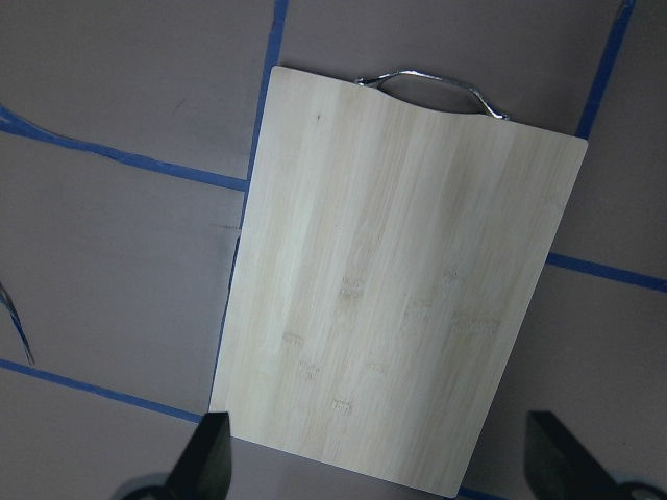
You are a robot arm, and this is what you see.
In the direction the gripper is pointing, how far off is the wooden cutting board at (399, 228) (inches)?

9.2 inches.

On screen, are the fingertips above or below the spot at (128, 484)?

Above.

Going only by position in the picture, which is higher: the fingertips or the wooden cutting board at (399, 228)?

The wooden cutting board at (399, 228).

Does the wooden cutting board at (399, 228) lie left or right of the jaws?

Right.

